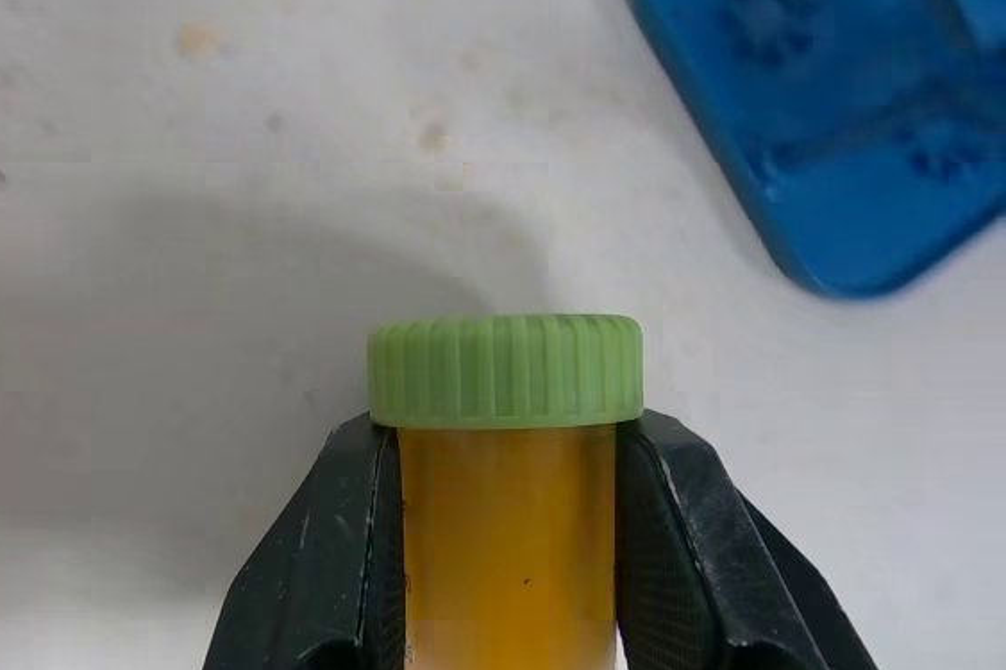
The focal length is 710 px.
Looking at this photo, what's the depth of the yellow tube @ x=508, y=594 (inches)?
Looks like 3.3in.
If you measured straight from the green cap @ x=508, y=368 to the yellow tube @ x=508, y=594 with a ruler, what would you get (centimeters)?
Roughly 2.7cm.
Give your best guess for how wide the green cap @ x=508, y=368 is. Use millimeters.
About 13mm, judging by the image.
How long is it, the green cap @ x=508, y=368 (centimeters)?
Best guess, 3.4cm.
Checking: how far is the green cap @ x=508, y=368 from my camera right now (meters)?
Roughly 0.079m.
